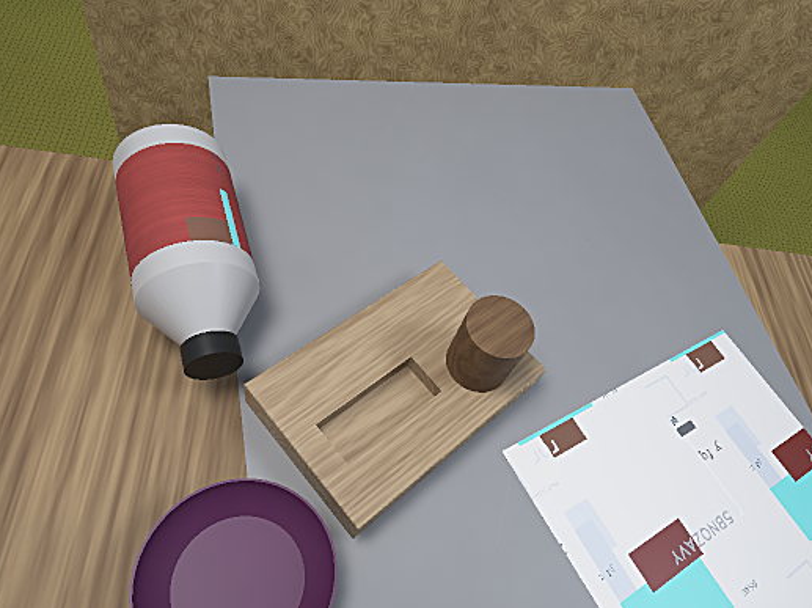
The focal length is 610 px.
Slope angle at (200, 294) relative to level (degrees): 35
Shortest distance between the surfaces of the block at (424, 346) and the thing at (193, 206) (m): 0.009
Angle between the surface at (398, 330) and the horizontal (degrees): 0
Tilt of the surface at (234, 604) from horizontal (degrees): 0
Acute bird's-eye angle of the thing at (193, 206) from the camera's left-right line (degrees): 71
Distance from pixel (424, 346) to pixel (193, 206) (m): 0.150
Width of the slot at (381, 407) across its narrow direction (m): 0.027
